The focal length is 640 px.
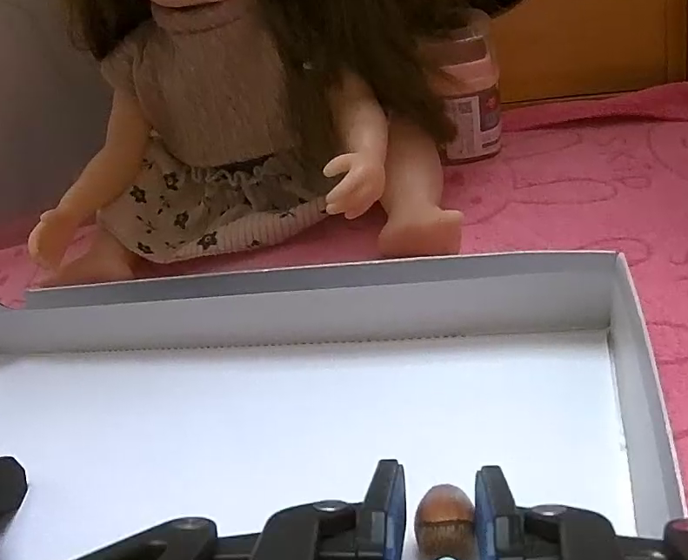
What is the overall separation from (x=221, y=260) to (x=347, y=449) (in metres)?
0.14

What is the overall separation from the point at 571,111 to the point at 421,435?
222mm

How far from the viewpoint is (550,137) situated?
0.34 meters

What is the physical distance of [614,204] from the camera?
277 mm

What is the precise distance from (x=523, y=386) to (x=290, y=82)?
0.17m

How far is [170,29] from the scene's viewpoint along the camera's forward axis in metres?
0.28

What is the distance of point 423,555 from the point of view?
167mm

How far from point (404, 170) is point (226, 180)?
9.3cm

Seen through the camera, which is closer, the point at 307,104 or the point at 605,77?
the point at 307,104

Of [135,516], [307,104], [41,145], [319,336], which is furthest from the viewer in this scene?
[41,145]

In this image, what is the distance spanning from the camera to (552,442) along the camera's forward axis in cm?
18.5

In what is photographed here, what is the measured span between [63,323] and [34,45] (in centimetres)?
20.3

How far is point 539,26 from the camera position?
32.7 cm

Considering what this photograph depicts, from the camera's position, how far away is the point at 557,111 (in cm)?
33.9

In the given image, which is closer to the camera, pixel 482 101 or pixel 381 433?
pixel 381 433

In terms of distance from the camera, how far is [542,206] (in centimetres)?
28.9

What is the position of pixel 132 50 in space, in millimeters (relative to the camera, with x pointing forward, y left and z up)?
(293, 106, 112)

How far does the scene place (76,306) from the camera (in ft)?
0.87

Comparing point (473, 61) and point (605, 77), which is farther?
point (605, 77)

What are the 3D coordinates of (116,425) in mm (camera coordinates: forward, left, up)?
(239, 90, -55)

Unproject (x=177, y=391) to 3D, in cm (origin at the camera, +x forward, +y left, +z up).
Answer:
(24.4, 6.5, -4.2)

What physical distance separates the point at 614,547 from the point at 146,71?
0.953 feet

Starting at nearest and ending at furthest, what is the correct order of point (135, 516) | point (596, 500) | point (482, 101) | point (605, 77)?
point (596, 500), point (135, 516), point (482, 101), point (605, 77)
